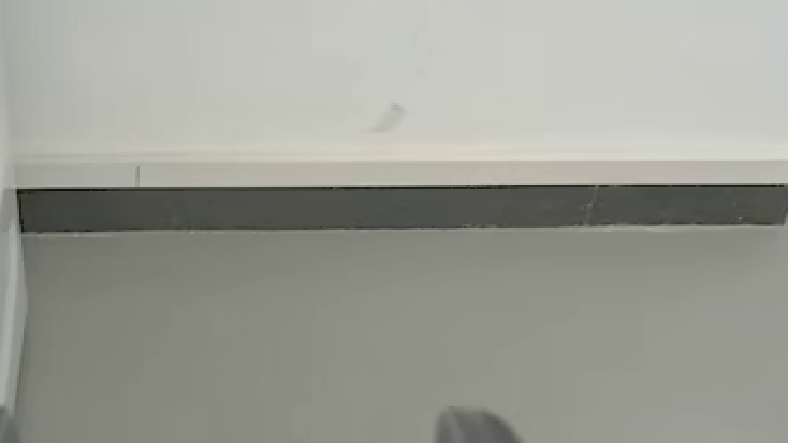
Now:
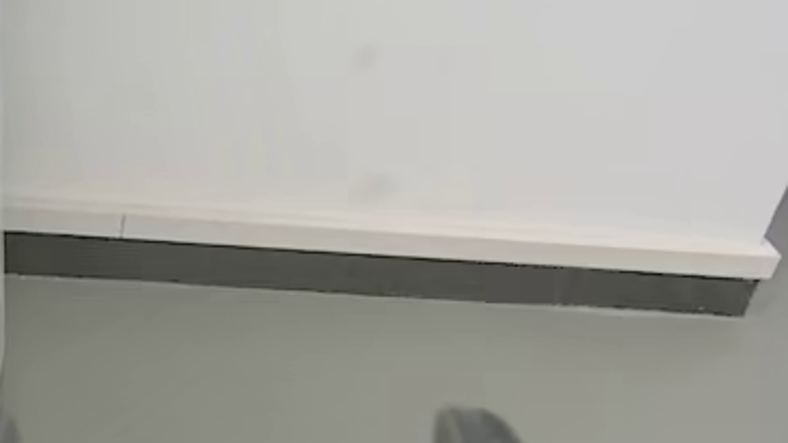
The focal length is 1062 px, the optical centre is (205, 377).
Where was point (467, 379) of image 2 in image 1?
[494, 312]
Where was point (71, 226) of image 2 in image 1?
[86, 180]
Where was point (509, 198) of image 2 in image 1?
[533, 118]
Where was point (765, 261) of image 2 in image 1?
out of view
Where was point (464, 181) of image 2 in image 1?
[485, 103]
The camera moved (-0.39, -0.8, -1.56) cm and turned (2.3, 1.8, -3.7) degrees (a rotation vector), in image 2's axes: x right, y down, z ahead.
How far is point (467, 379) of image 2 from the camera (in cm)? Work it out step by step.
In image 1: (494, 312)
Lens distortion: small
Corrected for the turn = (494, 312) rotated by (-2.3, -1.8, 3.7) degrees = (460, 373)
Disparity in x = 460 - 467 = -7 px, too small to triangulate
Depth by eye ~ 89.2 cm
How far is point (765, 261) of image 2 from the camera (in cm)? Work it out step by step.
In image 1: out of view, so can't triangulate
Depth by eye ~ 93.9 cm
